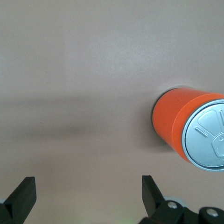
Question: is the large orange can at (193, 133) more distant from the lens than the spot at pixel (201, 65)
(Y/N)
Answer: N.

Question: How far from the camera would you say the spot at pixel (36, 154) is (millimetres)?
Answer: ~597 mm.

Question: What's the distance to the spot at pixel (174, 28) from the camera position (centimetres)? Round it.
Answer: ~54 cm.

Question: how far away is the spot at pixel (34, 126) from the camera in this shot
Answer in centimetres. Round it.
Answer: ~58 cm.

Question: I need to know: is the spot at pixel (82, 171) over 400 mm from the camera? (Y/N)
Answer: Y.

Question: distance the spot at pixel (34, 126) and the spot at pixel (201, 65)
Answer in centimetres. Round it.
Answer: ~56 cm.

